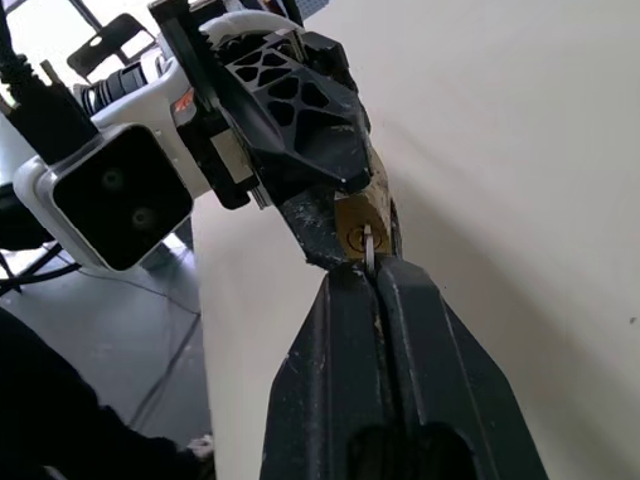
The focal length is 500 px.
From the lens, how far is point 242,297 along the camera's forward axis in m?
0.328

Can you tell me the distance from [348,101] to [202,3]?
0.129 metres

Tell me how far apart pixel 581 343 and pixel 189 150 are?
0.535 feet

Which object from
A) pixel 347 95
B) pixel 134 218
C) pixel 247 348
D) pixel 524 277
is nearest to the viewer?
pixel 347 95

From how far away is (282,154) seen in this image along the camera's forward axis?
108mm

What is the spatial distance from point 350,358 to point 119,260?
0.126 m

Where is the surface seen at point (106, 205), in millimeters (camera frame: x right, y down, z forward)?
(-70, -11, 161)

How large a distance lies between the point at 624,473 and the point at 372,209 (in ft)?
0.424

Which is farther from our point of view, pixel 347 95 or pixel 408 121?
pixel 408 121

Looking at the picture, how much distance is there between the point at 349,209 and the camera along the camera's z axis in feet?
0.357

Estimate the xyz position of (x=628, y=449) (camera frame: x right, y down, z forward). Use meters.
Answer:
(0.100, 0.068, 0.162)

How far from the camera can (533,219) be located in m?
0.244

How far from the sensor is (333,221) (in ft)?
0.393

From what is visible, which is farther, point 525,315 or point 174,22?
point 525,315

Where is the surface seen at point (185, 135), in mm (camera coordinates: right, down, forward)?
(-45, -35, 165)

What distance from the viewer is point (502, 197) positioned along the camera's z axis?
26.5cm

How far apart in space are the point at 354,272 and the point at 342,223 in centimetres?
2.9

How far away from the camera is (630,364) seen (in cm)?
17.8

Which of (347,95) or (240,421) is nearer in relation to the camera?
(347,95)

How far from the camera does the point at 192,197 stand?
18.4 cm

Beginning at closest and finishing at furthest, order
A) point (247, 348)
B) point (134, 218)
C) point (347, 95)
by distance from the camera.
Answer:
point (347, 95) < point (134, 218) < point (247, 348)

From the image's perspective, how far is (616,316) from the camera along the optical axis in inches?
7.54

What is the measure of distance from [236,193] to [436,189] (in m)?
0.156
